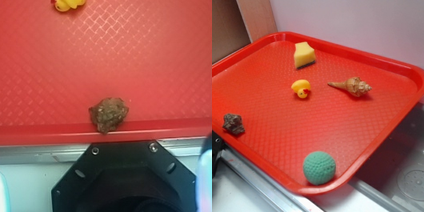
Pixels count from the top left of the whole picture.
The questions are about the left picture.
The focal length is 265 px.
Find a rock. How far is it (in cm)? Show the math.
Position in the image: (108, 114)
Edge pixels: (94, 124), (125, 104)
Size in the image = sqrt((125 - 94)^2 + (124 - 104)^2) = 37 px
Physical size: about 3.6 cm
Distance = focal length * physical size / size in the image = 265 * 3.6 / 37 = 25.8 cm
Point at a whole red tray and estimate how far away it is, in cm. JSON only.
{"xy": [103, 134], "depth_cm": 26.3}
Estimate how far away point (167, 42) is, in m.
0.284
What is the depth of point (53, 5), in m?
0.281
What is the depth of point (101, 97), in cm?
27.9
